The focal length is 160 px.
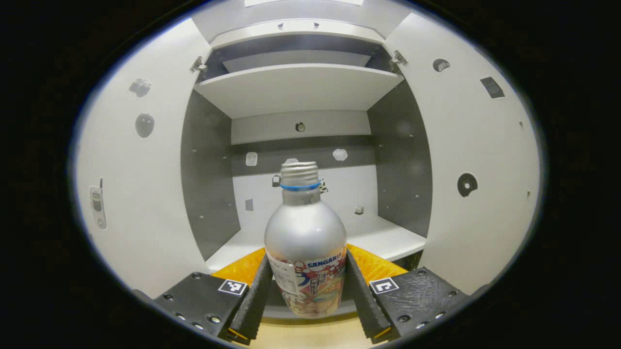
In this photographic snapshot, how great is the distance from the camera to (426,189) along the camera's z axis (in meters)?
0.254

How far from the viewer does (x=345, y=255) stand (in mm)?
103

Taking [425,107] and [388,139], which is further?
[388,139]

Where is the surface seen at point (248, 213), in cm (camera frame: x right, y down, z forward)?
(-19.8, 13.1, 46.2)

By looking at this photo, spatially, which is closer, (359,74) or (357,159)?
(359,74)

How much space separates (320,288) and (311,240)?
0.051 metres

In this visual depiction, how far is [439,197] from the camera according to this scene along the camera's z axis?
0.684 ft

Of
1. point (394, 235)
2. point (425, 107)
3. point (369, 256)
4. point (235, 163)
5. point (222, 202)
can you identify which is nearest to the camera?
point (369, 256)

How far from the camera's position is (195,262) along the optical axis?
0.170m

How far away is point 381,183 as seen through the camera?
1.540 ft

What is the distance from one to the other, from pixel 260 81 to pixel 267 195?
0.363 metres

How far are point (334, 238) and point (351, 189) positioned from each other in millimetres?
412

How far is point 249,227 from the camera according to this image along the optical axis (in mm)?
463

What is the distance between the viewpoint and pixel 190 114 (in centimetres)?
21.4

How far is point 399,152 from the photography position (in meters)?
0.351

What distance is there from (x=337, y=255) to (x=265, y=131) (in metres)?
0.465

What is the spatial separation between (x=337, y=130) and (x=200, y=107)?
1.353 feet

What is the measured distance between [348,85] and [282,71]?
0.170 meters

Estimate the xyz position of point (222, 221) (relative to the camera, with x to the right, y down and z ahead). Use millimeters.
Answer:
(-230, 132, 349)

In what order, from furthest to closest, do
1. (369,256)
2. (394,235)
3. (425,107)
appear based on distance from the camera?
(394,235) → (425,107) → (369,256)

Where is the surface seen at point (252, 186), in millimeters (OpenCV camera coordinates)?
(-179, 32, 460)

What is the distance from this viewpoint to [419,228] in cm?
26.8

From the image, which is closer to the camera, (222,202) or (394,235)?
(394,235)
